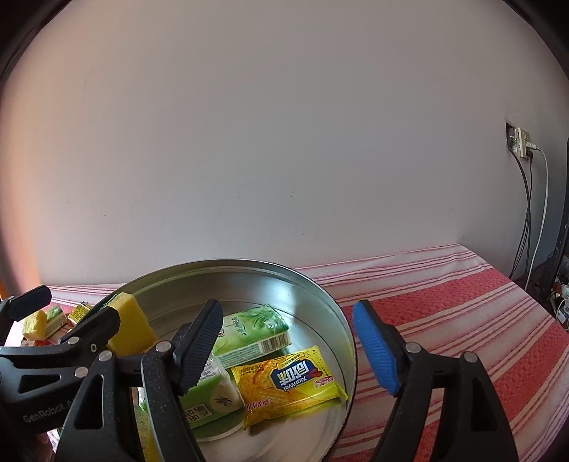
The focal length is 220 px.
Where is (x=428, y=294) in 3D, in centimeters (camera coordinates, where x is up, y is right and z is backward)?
(-7.1, 20.1, -25.9)

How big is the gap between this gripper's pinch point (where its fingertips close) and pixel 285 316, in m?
0.129

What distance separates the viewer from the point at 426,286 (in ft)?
0.910

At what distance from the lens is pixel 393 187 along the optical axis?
33.1cm

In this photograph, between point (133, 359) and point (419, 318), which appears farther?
point (419, 318)

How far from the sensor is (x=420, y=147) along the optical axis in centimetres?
30.4

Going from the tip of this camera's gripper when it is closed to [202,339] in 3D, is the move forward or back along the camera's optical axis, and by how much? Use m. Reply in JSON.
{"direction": "back", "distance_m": 0.045}

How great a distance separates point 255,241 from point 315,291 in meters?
0.169

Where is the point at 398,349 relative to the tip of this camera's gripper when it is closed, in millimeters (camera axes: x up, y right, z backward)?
(-4, 42, 60)

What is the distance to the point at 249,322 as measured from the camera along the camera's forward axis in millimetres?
206

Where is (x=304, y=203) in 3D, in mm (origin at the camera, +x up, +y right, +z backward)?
(63, 27, -330)

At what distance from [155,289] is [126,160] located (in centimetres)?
22.4

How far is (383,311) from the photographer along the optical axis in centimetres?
24.7

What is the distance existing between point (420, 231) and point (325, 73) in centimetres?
32.8

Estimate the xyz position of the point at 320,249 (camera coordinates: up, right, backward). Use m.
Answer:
(-0.008, 0.055, -0.364)

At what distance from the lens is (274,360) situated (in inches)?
6.94

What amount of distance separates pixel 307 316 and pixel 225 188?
0.213 meters

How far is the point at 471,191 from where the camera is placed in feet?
1.127

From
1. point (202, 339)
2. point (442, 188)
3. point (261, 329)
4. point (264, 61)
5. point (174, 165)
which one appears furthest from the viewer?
point (442, 188)

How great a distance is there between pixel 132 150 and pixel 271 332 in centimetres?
34.3

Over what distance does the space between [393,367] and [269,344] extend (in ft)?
0.495

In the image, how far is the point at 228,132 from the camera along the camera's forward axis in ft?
0.912

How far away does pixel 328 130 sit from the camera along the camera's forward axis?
28.8 centimetres

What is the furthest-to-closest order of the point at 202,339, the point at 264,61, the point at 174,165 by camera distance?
the point at 174,165 → the point at 264,61 → the point at 202,339

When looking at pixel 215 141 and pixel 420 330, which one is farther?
pixel 215 141

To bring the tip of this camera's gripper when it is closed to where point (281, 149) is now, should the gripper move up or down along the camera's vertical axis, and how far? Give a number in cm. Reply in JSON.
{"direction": "up", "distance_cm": 17.4}

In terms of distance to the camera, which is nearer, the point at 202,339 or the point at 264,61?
the point at 202,339
